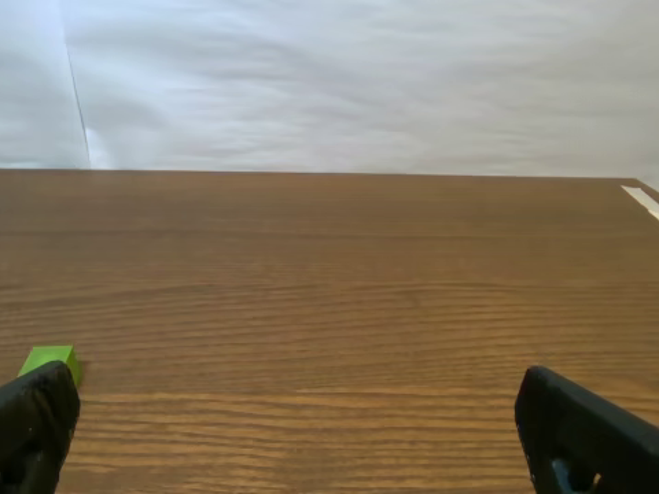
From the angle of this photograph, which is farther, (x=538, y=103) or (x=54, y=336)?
(x=538, y=103)

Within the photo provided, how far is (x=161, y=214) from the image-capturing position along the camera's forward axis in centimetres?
50.2

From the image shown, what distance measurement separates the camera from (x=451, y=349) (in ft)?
1.172

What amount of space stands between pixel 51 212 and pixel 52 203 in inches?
0.81

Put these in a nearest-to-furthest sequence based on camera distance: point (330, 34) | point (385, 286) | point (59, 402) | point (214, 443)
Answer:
1. point (59, 402)
2. point (214, 443)
3. point (385, 286)
4. point (330, 34)

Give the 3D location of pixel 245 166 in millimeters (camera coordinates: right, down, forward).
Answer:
(-119, -112, 620)

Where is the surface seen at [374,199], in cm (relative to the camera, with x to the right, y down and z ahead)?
(5.4, -5.9, 57.1)

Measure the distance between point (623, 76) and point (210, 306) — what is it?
58.8 centimetres

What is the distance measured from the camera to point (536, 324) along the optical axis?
15.37 inches

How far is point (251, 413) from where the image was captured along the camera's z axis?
0.289m

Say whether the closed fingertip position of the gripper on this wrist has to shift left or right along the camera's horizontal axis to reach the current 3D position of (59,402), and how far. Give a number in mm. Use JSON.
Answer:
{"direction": "left", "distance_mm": 47}

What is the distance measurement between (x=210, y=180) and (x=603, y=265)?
46.4cm

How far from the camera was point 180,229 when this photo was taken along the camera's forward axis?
476 mm

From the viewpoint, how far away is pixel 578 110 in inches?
24.38

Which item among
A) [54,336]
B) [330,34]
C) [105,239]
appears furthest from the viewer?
[330,34]

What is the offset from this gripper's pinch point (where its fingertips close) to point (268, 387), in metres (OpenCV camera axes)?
(-0.035, 0.066, 0.210)

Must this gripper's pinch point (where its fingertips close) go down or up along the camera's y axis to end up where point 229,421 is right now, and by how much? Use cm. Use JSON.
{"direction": "down", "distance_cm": 8.1}

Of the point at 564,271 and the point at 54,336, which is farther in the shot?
the point at 564,271

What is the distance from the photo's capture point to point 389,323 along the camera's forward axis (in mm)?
376

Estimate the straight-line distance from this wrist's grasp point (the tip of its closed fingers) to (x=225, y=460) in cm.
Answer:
19.4

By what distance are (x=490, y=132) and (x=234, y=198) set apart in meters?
0.357

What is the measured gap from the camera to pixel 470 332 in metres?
0.375

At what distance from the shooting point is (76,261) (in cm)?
41.3

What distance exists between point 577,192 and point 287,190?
391 mm

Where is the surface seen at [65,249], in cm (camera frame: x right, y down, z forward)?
(-26.5, 0.2, 42.9)

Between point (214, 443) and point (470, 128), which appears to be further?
point (470, 128)

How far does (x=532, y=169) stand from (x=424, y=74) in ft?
0.710
